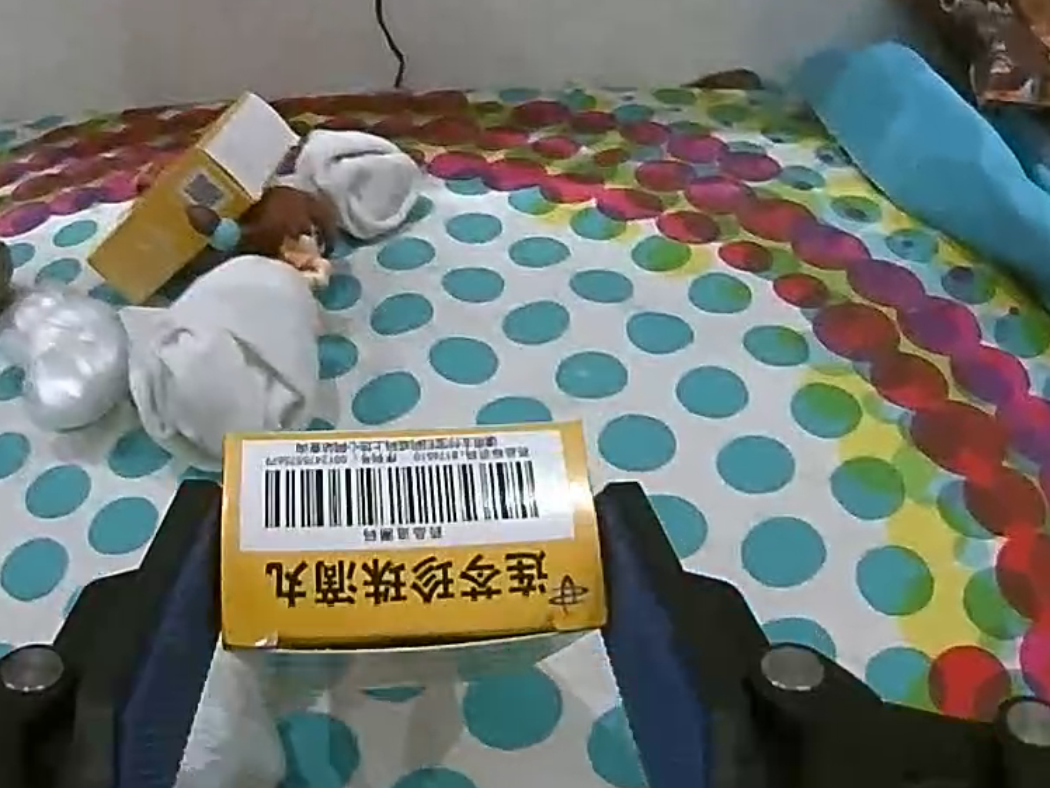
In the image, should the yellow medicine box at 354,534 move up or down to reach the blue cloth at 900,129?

Up.

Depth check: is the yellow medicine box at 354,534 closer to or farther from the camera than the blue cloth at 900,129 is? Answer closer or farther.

Closer.

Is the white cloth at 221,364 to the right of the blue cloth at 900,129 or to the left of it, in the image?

Left.

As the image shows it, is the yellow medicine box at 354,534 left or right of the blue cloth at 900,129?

Left.

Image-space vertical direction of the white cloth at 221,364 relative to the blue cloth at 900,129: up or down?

Down.

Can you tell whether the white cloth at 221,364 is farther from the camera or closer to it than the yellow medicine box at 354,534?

Farther.

